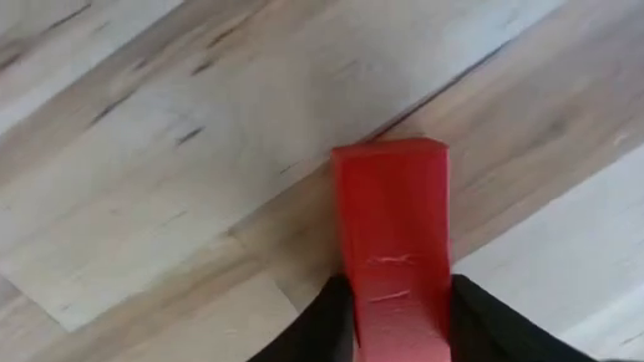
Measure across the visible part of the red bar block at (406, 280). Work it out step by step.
True size: about 2.3 cm
Endpoints: (353, 286), (450, 276)
Size in the image = sqrt((450 - 353)^2 + (286 - 276)^2) = 98 px
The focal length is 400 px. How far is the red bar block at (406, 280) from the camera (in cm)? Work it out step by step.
Distance = focal length * true size / size in the image = 400 * 2.3 / 98 = 9.4 cm
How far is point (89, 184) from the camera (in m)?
0.087
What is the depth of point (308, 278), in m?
0.103
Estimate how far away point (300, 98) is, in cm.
8.8
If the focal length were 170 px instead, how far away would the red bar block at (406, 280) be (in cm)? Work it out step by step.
Distance = focal length * true size / size in the image = 170 * 2.3 / 98 = 4.0 cm
